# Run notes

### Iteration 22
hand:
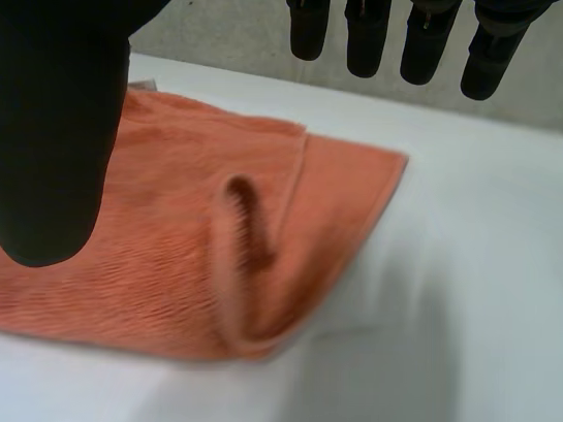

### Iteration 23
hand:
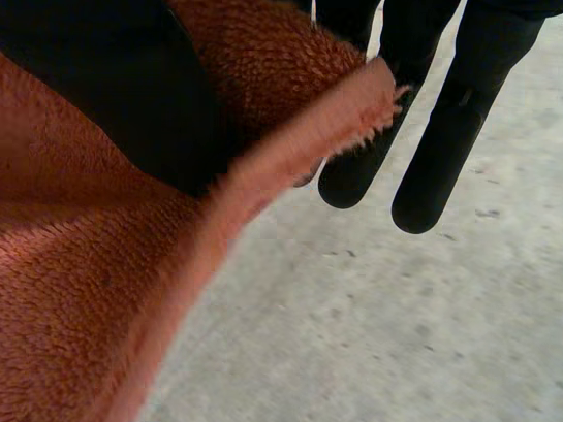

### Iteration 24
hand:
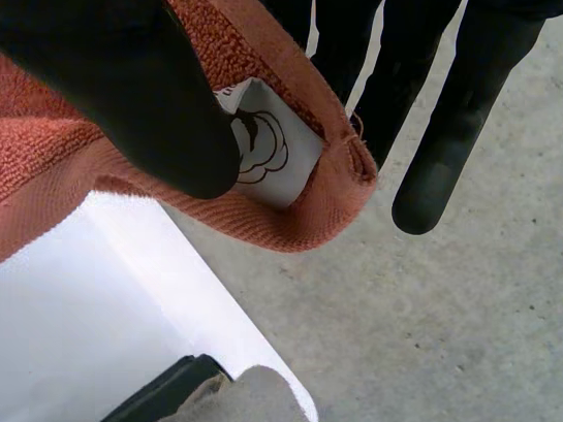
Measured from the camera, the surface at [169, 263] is 653 millimetres away.
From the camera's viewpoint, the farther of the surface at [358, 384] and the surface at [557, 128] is the surface at [358, 384].
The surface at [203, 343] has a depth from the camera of 587 millimetres.
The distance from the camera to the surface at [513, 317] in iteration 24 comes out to 602 millimetres.
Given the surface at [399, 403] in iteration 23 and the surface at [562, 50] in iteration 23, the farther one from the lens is the surface at [562, 50] in iteration 23.
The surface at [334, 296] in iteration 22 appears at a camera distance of 263 millimetres.
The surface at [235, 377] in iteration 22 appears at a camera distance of 214 millimetres.
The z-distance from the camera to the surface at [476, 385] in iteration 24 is 630 millimetres.
